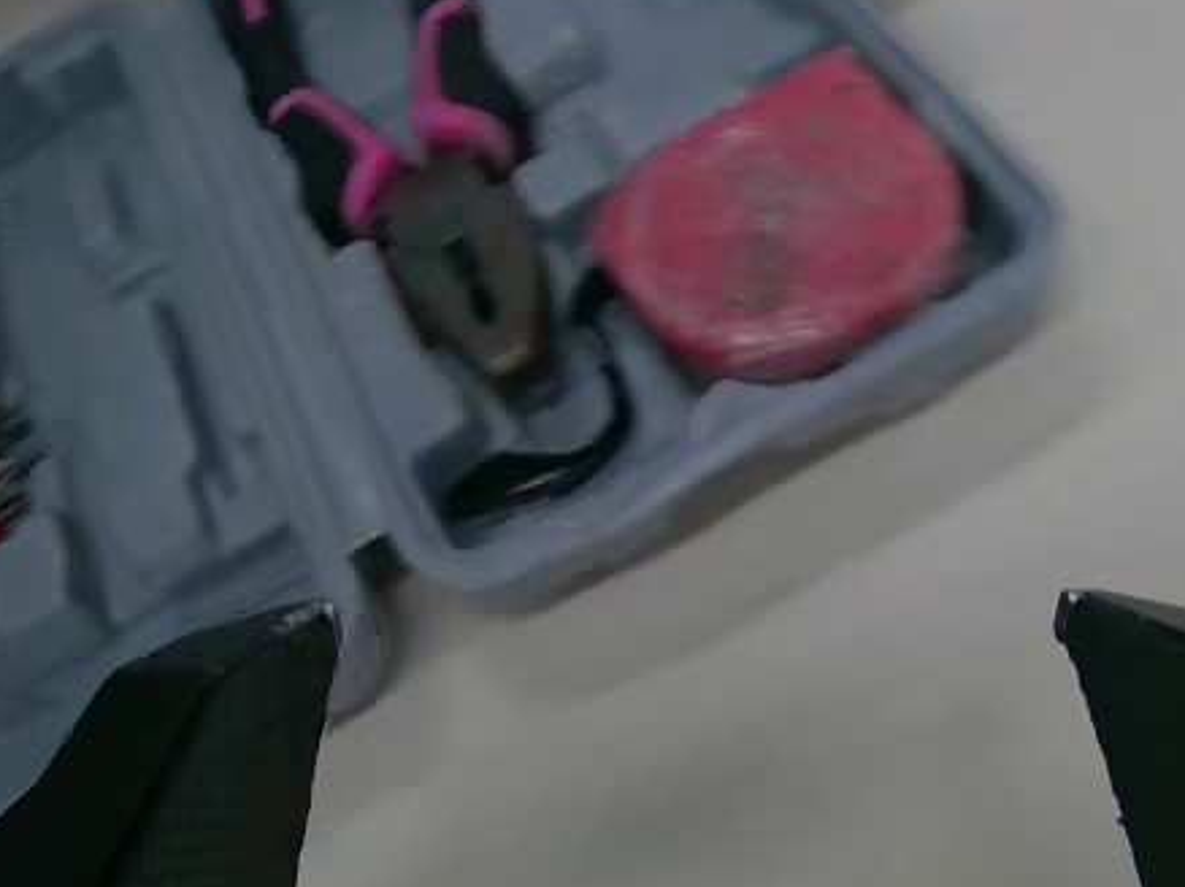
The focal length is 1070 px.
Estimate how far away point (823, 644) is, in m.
0.181
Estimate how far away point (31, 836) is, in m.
0.062
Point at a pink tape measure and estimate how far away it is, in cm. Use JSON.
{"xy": [783, 220], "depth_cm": 17.9}
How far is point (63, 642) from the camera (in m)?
0.196
